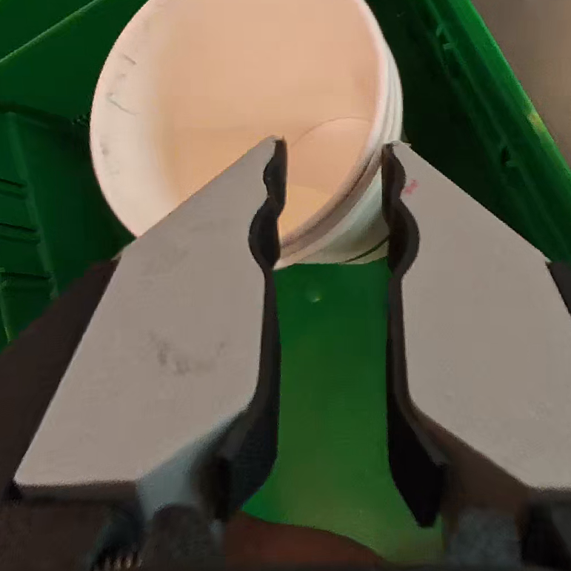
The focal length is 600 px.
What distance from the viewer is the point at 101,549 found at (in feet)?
0.213

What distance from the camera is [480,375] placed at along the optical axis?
0.076 metres

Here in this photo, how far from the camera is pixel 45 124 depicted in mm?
310

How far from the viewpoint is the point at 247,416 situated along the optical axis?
0.244ft

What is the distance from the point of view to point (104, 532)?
6.6 cm

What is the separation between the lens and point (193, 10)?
16.6 centimetres

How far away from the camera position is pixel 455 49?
0.184 meters

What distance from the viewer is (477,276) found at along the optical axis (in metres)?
0.090

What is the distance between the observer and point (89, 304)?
9.0 centimetres
